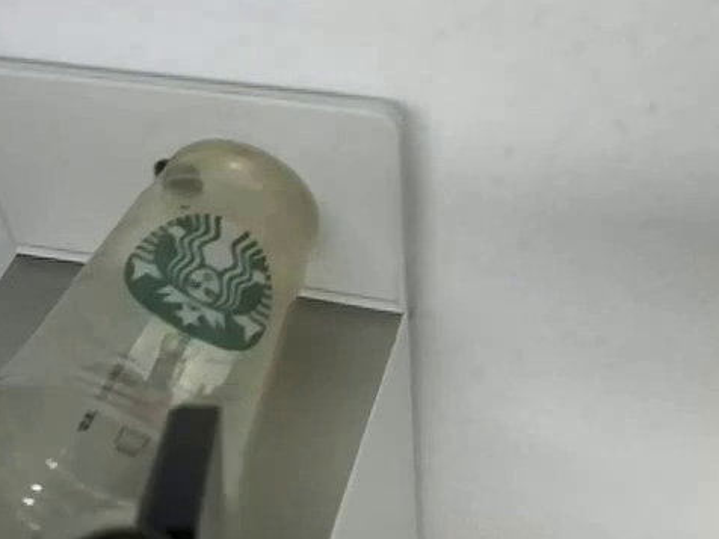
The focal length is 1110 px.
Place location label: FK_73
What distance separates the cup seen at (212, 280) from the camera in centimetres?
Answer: 35.5 centimetres.
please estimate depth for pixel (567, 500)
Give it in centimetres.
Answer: 54.5 centimetres.
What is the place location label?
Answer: FK_73
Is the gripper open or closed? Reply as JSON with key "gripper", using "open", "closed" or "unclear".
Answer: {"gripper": "unclear"}
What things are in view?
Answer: Clear Starbucks cup, white bin, white surface, dark gripper part
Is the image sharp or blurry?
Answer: Somewhat blurry
